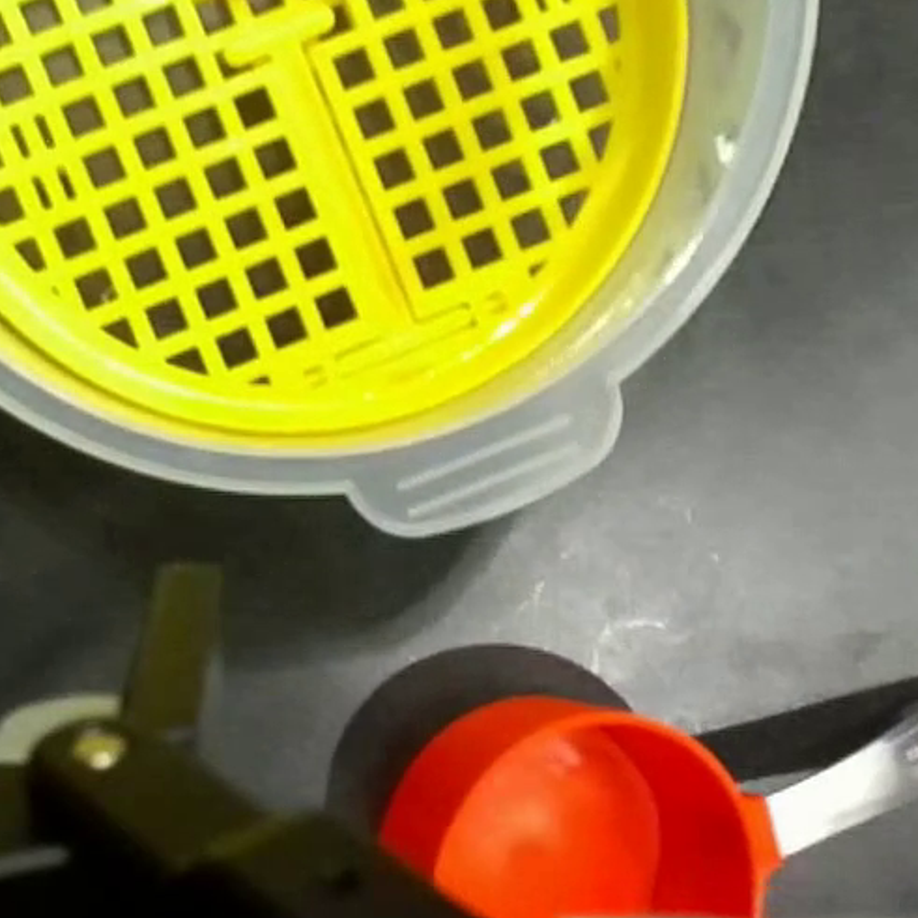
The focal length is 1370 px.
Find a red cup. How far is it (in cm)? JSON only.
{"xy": [573, 812], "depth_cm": 30.3}
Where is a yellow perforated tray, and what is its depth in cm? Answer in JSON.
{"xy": [264, 49], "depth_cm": 27.8}
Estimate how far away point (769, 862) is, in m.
0.278
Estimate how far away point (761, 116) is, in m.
0.237
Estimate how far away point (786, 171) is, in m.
0.307
